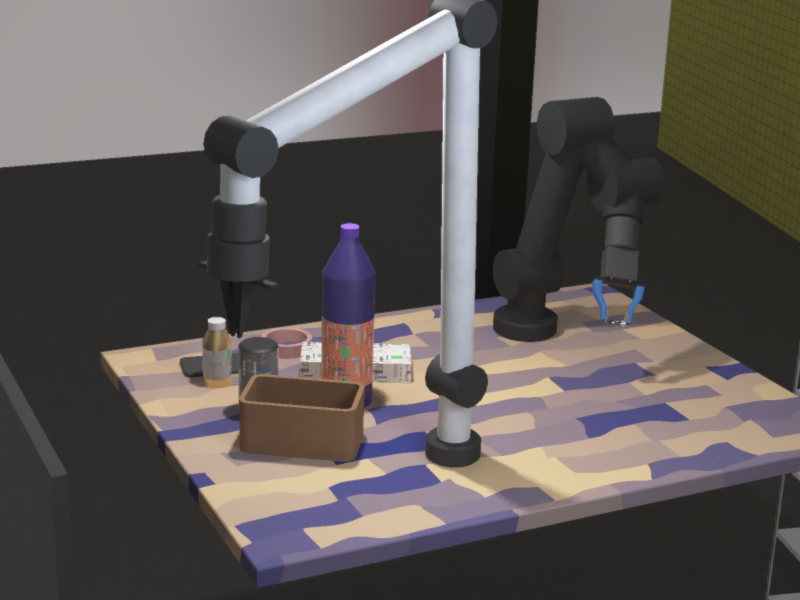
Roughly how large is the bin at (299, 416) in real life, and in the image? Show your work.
True size ≈ 19.6 cm
Endpoints: (239, 412), (363, 422)
Size in the image = √((363 − 239)² + (422 − 412)²) = 124 px
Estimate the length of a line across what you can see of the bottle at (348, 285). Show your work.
True size ≈ 26.4 cm
Endpoints: (346, 380), (350, 224)
Size in the image = √((350 − 346)² + (380 − 224)²) = 156 px
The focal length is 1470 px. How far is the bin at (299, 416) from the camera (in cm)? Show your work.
Distance = focal length × true size ÷ size in the image = 1470 × 19.6 ÷ 124 = 232.4 cm
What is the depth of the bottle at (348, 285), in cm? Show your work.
Distance = focal length × true size ÷ size in the image = 1470 × 26.4 ÷ 156 = 248.8 cm
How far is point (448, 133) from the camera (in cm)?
211.8
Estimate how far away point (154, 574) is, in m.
3.470
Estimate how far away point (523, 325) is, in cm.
278.1
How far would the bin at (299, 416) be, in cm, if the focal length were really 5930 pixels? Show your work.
Distance = focal length × true size ÷ size in the image = 5930 × 19.6 ÷ 124 = 937.3 cm
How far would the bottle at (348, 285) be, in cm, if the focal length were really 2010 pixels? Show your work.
Distance = focal length × true size ÷ size in the image = 2010 × 26.4 ÷ 156 = 340.2 cm
